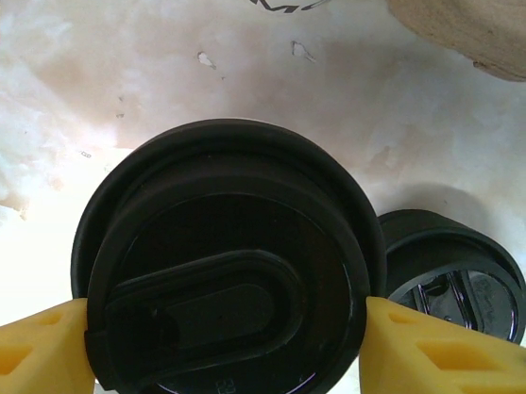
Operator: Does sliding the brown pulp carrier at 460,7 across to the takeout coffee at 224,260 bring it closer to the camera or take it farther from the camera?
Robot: closer
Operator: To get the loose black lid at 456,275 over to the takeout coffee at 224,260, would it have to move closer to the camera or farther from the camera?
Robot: closer
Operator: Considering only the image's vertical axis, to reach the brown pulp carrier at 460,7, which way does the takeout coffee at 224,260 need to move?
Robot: up
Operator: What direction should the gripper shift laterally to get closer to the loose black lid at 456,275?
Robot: right
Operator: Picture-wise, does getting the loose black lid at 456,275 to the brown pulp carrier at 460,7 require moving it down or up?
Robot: up
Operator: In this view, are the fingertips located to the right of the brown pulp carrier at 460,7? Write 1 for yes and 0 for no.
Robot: 0
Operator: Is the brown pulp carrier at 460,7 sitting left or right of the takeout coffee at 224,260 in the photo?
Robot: right
